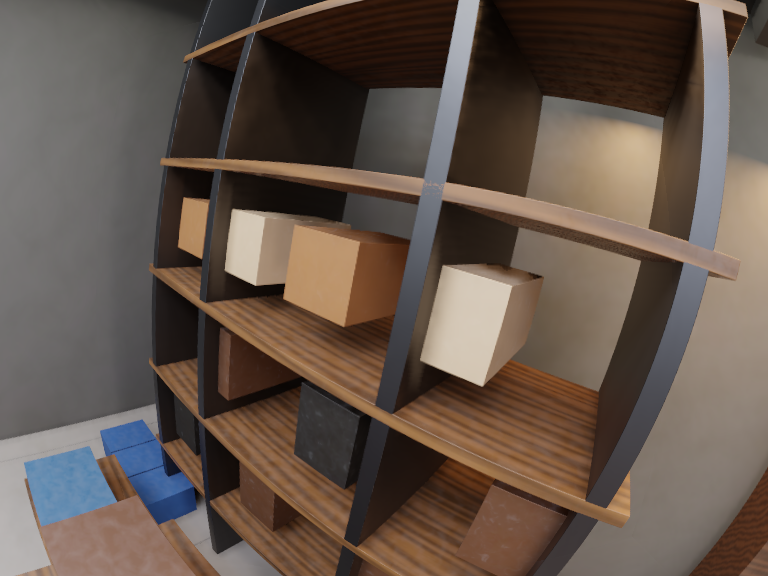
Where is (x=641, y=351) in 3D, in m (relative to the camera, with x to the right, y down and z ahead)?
(0.518, 0.128, 0.605)

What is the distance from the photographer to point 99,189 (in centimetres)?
187.0

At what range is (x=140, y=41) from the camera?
1.70 m

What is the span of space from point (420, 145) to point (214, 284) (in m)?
1.35

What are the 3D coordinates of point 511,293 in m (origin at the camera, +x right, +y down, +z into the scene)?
(0.252, 0.011, 0.696)

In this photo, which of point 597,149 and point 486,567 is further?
point 597,149

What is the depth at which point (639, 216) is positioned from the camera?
4.449 feet

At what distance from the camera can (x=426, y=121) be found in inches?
75.24

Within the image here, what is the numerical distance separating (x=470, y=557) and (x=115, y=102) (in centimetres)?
294.9

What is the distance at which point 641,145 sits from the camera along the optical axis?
1.31 m

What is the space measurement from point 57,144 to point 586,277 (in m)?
3.09

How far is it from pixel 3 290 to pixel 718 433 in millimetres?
4085

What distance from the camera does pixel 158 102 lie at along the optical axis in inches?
79.04

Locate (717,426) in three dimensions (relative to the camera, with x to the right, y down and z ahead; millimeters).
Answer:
(1593, 661, 1147)

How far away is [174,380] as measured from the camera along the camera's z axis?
1495 mm

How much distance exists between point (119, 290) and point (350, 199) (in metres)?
1.81

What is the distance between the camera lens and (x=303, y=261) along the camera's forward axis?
3.253 feet

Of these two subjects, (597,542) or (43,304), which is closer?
(597,542)

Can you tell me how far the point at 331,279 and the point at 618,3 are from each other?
3.086 feet

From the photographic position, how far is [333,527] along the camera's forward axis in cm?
94.5

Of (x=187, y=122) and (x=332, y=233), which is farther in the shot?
(x=187, y=122)

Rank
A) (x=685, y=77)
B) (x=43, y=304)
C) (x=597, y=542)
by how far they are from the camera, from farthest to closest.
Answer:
(x=43, y=304) > (x=597, y=542) > (x=685, y=77)

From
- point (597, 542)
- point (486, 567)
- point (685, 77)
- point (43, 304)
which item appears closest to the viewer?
point (685, 77)
